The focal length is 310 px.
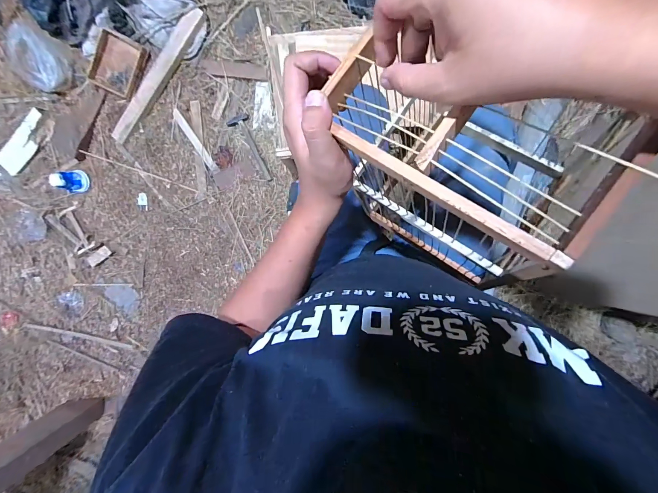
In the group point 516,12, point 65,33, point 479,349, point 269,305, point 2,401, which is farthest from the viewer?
point 2,401

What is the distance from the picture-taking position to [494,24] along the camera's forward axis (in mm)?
157

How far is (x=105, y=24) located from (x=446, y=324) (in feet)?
3.814

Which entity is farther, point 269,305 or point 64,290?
point 64,290

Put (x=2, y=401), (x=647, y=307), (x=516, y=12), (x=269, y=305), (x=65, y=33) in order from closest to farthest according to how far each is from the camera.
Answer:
(x=516, y=12)
(x=269, y=305)
(x=647, y=307)
(x=65, y=33)
(x=2, y=401)

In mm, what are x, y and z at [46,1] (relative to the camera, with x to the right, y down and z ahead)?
(-779, -677, 849)

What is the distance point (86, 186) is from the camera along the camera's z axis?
97.1 centimetres

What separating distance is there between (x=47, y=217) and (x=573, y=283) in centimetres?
162.4

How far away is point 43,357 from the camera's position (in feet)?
3.239

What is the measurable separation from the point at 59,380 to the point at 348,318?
48.64 inches

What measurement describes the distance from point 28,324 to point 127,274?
0.367 m

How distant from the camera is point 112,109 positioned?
3.086ft

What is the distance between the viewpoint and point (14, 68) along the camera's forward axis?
2.930 feet

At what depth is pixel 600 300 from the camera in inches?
33.49

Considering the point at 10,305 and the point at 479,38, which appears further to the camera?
the point at 10,305

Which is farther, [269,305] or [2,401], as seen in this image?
[2,401]

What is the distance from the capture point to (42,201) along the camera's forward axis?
999 millimetres

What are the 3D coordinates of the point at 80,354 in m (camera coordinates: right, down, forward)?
(-0.810, 0.353, 1.006)

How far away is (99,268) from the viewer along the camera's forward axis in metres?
0.993

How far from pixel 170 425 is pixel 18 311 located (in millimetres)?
1231

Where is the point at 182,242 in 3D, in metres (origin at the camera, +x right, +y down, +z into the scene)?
(-0.474, -0.013, 0.999)

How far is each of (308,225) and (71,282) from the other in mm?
1062

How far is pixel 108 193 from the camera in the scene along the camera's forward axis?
98.7cm
